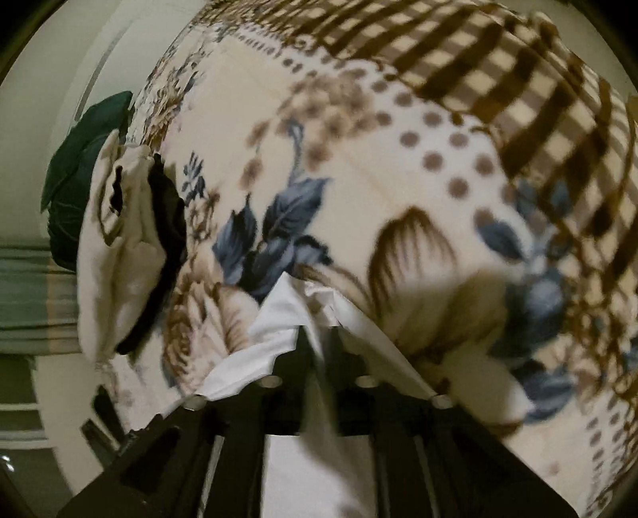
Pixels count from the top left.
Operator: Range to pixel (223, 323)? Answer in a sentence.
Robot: Seen from the camera, pixel (223, 323) lies at a depth of 19.9 centimetres.
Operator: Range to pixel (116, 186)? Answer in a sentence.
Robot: Seen from the camera, pixel (116, 186) lies at a depth of 17.9 centimetres.
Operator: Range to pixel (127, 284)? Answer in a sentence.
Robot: Seen from the camera, pixel (127, 284) lies at a depth of 21.8 centimetres.
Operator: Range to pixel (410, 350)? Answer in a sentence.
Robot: Seen from the camera, pixel (410, 350) lies at a depth of 11.9 centimetres.
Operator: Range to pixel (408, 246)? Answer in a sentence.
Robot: Seen from the camera, pixel (408, 246) lies at a depth of 12.0 centimetres.
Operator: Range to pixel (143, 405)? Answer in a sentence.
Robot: Seen from the camera, pixel (143, 405) lies at a depth of 38.9 centimetres.
